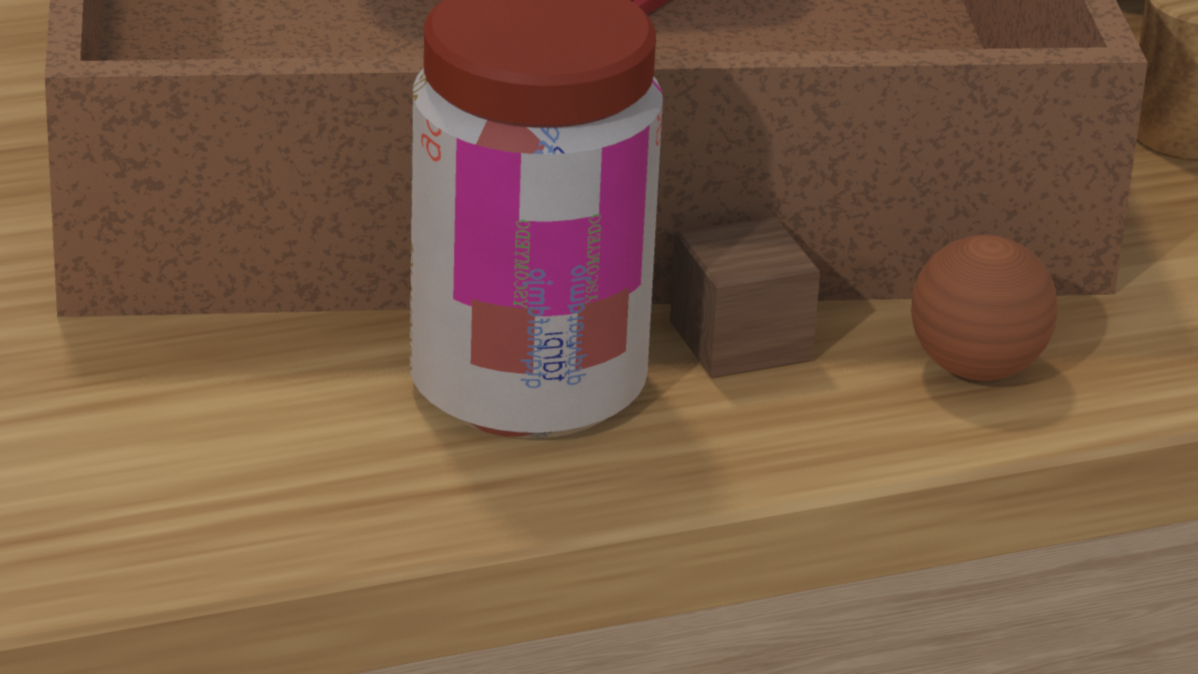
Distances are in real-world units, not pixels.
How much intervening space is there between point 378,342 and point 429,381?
0.139 ft

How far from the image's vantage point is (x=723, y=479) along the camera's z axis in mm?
896

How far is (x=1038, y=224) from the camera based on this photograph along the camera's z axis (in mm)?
967

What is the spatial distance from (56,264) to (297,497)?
111 mm

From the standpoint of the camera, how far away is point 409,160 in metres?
0.935

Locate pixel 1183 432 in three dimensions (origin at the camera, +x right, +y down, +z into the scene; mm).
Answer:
(157, 26, 923)

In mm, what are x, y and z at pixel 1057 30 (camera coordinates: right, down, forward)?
(134, -90, 1005)

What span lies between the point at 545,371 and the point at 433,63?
0.087 metres

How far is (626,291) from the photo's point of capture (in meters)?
0.891

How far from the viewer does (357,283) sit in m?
0.954

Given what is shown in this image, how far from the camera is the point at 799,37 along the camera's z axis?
1.104m

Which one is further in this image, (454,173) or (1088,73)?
(1088,73)

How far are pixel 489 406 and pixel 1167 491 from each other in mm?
187

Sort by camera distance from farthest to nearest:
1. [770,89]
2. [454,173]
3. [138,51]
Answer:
[138,51]
[770,89]
[454,173]

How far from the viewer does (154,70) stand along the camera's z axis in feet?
3.003

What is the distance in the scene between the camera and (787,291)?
3.049 feet

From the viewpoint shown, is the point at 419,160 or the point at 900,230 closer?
the point at 419,160
